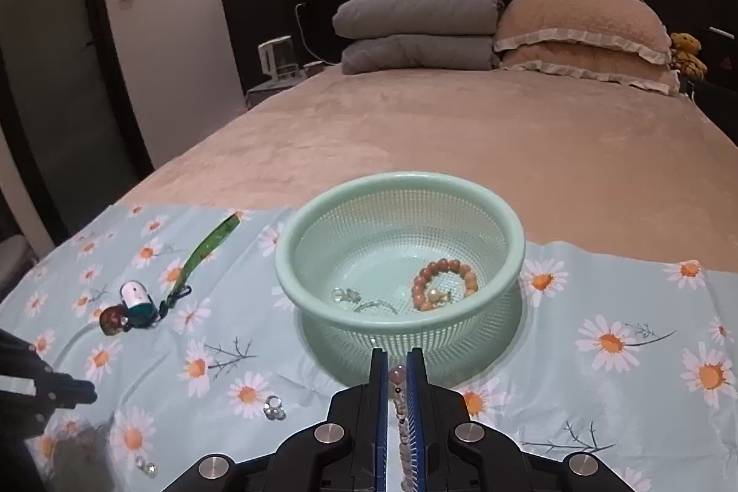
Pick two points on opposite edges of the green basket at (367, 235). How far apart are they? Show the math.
Real size ≈ 19.2 cm
Opposite edges: (279, 282), (524, 247)
Apparent size = √((524 − 279)² + (282 − 247)²) = 247 px
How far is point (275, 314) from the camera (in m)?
0.355
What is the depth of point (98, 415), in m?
0.273
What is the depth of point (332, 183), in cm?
55.1
